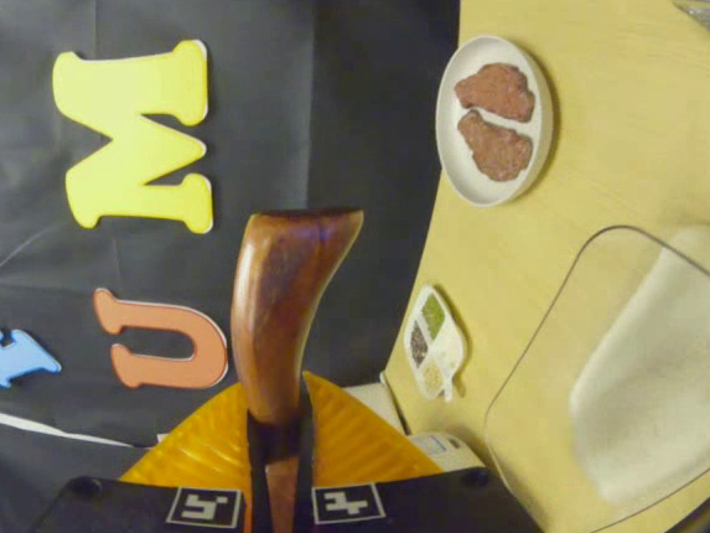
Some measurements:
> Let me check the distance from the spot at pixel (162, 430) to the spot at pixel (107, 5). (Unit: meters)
1.065 metres.
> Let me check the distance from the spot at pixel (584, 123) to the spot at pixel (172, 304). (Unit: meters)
0.767 metres.
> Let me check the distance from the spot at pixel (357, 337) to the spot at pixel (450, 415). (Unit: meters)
0.320 metres.
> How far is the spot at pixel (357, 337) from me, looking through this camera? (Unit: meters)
0.843 metres.
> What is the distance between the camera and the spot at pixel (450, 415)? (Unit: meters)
0.576 metres.
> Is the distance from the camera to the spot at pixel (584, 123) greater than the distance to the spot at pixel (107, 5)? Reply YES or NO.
NO.
